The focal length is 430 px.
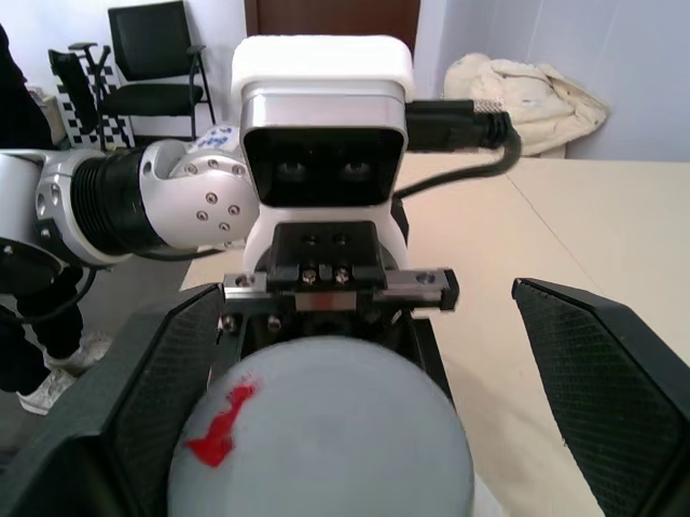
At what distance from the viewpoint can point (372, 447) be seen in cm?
6.6

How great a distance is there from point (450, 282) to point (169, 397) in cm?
9.1

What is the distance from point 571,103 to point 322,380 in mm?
1265

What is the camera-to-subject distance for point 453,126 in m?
0.125

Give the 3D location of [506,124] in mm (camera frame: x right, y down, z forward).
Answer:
(49, -38, 125)

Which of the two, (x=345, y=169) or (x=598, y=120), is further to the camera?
(x=598, y=120)

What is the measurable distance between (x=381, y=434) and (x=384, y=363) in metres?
0.014

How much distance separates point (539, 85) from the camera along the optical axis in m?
1.137

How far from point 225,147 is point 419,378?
16.9 cm

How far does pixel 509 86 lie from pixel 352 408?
125.3 cm

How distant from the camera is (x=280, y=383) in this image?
0.076 meters

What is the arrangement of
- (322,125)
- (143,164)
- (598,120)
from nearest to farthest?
(322,125), (143,164), (598,120)

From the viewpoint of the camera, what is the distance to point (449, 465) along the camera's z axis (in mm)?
64

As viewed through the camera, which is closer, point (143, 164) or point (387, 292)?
point (387, 292)

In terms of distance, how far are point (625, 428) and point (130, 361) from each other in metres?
0.076

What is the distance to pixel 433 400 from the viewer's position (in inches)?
2.83

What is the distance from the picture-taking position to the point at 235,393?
0.074 metres

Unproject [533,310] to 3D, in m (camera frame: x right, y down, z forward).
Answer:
(0.043, 0.012, 0.094)

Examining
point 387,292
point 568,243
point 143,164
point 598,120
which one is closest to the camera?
point 387,292

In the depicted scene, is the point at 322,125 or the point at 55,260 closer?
the point at 322,125

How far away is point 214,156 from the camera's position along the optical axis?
20.3 centimetres

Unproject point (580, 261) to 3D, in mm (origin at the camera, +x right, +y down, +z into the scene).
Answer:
(259, 7, 457)

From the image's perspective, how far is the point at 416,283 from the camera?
0.440ft
